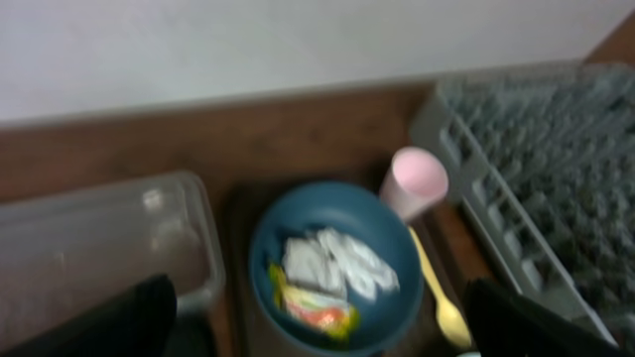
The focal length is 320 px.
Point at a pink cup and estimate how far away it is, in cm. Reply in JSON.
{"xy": [411, 173], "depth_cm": 44.7}
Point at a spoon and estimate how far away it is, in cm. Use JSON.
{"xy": [450, 321], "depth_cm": 39.8}
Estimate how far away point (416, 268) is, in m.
0.39
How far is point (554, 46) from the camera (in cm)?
74.3
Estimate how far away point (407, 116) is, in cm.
60.2
